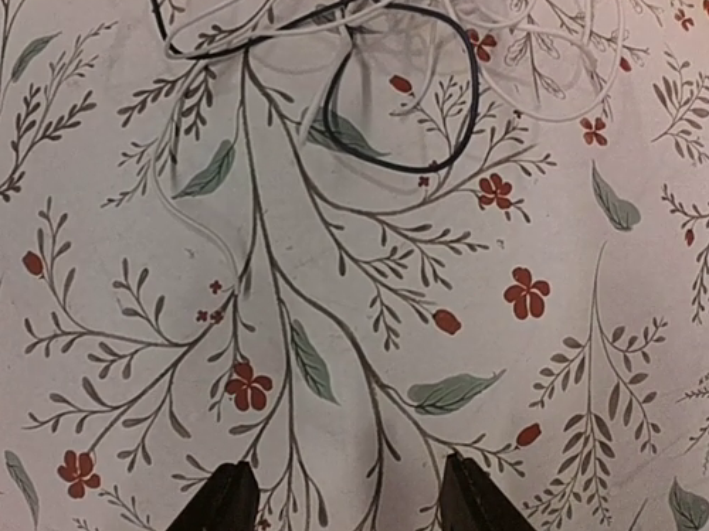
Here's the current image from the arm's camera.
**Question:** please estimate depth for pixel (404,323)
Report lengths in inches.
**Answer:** Maybe 6.0in.

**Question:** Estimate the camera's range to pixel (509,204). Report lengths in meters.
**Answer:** It's 0.158m away.

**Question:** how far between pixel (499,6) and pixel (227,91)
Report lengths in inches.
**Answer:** roughly 4.4in

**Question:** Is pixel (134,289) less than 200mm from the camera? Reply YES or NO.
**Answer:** YES

